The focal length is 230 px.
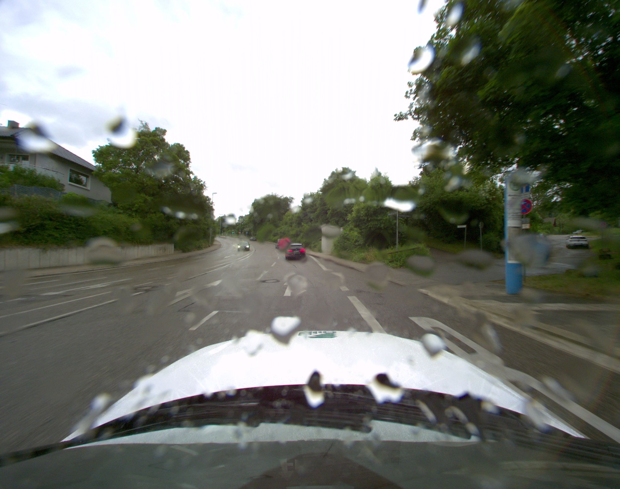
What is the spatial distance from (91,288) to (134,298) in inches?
128

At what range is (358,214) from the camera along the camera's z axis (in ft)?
62.9

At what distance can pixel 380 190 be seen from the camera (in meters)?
18.8

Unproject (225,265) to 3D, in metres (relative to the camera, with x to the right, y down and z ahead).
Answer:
(-6.19, 1.57, 16.10)

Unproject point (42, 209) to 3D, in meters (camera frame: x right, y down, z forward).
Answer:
(-16.41, -1.98, 14.02)

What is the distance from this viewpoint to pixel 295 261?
19197 millimetres

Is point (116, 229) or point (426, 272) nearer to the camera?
point (426, 272)

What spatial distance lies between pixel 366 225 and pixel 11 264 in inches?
867

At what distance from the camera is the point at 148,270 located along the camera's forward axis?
45.8 ft

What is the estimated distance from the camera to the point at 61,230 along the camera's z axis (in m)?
15.2

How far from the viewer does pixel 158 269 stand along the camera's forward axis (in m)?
14.8

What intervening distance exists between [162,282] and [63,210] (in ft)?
40.0

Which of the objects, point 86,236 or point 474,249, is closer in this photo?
point 86,236

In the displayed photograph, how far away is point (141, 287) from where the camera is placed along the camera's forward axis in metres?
8.40

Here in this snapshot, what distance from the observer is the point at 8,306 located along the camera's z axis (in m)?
5.92

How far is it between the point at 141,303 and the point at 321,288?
520cm

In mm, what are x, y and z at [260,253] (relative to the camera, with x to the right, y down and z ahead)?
(-6751, 1333, 28877)

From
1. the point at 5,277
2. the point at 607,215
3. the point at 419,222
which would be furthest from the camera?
the point at 419,222

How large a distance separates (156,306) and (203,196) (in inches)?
1000

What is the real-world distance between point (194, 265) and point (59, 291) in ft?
30.8

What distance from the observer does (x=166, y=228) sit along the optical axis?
2566 centimetres

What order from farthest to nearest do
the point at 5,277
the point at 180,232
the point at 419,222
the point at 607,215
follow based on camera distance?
the point at 180,232 → the point at 419,222 → the point at 5,277 → the point at 607,215

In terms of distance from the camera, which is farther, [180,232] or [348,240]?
[180,232]
